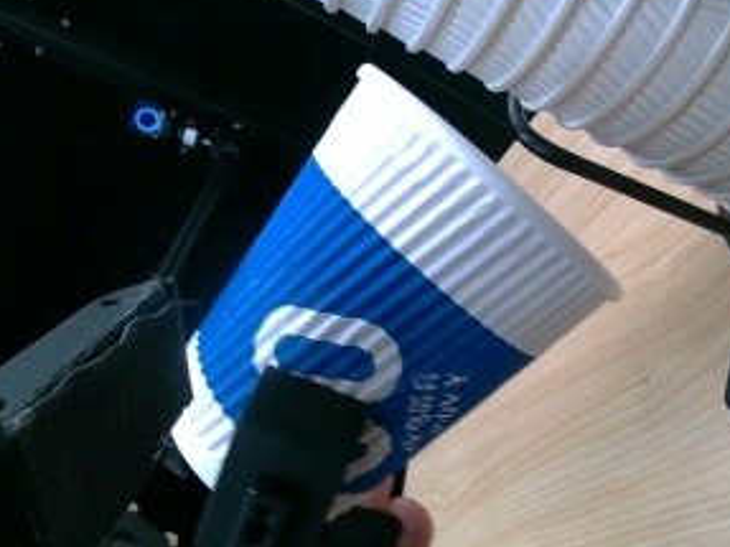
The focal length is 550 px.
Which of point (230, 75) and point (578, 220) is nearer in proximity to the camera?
point (578, 220)

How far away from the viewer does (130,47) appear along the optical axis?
139.9 cm

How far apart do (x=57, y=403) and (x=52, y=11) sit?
1.612 m

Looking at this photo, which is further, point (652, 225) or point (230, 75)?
point (230, 75)

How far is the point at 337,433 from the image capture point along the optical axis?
8.9 cm

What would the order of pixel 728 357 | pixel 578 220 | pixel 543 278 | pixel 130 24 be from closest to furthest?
pixel 543 278, pixel 728 357, pixel 578 220, pixel 130 24

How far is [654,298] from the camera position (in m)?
0.282

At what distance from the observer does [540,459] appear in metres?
0.327

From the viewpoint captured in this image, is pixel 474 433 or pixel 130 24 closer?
pixel 474 433

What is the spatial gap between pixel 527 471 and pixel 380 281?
0.293 meters

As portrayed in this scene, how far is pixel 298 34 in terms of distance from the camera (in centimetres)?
129.5

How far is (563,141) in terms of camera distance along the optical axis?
1.520 ft

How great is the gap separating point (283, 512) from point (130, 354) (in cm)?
3.5

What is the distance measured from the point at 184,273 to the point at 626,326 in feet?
3.758

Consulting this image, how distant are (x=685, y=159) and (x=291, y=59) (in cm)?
129.1

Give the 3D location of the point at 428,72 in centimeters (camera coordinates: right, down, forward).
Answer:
(15.8, -49.6, 134.8)

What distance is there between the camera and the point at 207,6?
4.214 ft

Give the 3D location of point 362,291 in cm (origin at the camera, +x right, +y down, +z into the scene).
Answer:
(0.0, 0.3, 8.9)

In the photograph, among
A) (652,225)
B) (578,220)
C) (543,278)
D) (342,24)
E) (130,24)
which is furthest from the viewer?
(130,24)

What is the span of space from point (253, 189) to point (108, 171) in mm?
339

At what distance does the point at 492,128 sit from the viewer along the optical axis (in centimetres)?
142.3

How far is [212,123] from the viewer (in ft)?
4.616

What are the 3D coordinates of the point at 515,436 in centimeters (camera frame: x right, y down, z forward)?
(10.1, 10.9, 36.4)
